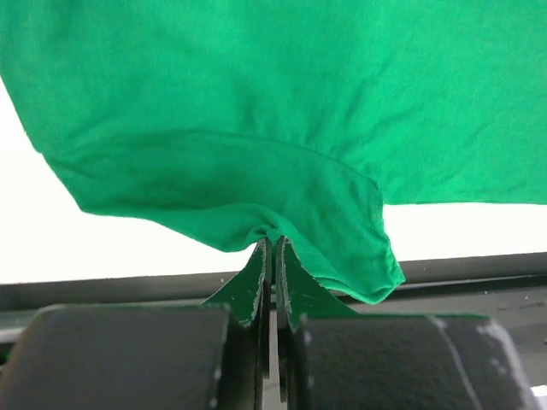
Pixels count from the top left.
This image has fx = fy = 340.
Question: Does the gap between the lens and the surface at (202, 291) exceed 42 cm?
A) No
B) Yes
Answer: A)

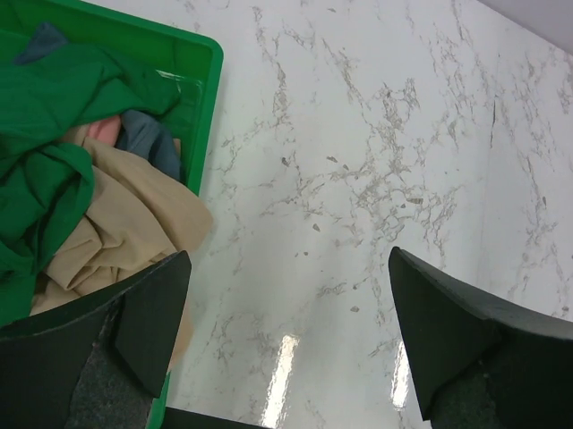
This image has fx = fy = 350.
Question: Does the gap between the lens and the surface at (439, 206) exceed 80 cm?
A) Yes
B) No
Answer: B)

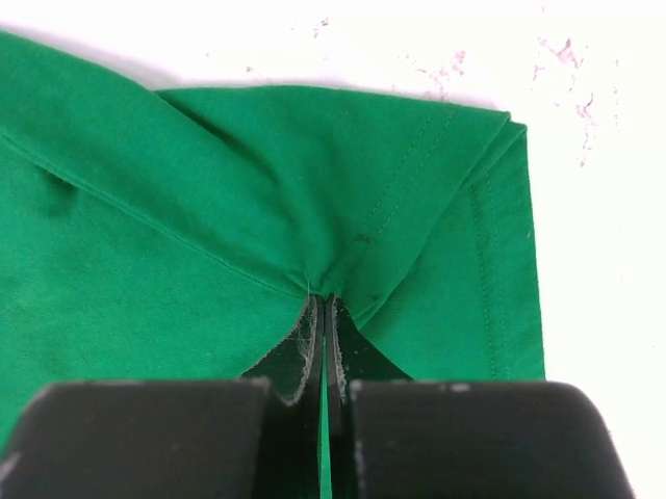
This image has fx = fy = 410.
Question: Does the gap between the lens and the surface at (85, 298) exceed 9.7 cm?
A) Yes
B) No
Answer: A)

